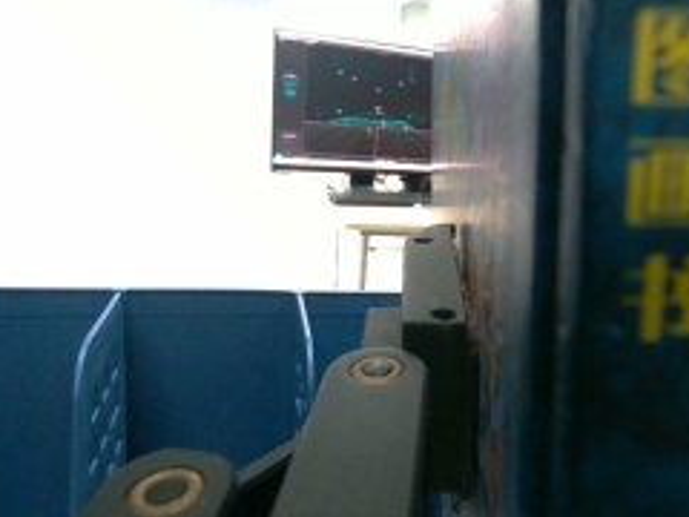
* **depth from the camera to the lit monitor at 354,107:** 1.78 meters
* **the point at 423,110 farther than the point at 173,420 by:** 1.53 meters
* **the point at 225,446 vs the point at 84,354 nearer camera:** the point at 84,354
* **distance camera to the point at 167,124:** 1.54 meters
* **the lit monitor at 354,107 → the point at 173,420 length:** 1.54 meters
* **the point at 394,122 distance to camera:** 1.84 meters
